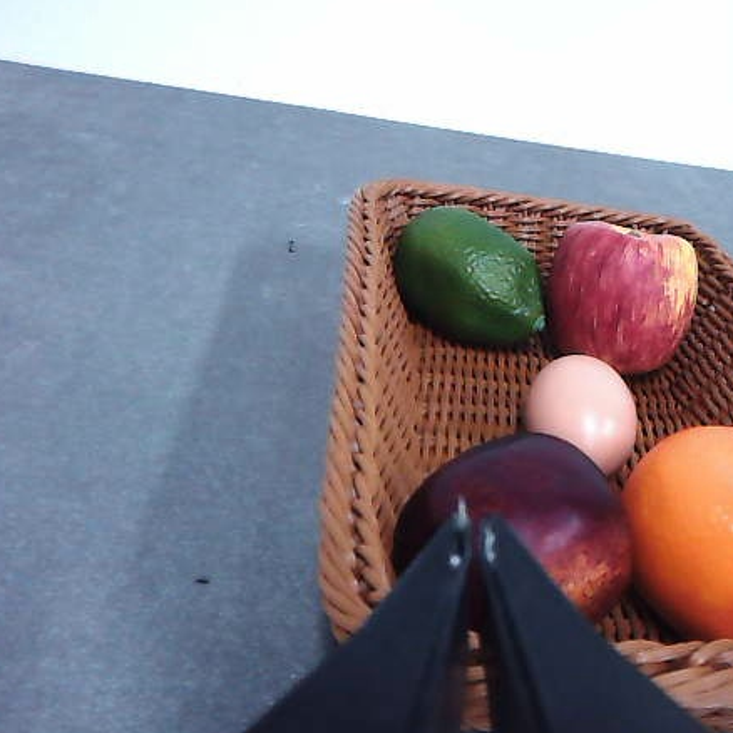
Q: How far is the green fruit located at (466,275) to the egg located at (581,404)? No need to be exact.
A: roughly 4 inches
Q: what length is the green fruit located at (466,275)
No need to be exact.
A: roughly 3 inches
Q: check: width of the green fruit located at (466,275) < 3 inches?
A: yes
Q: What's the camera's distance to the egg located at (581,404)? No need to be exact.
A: roughly 11 inches
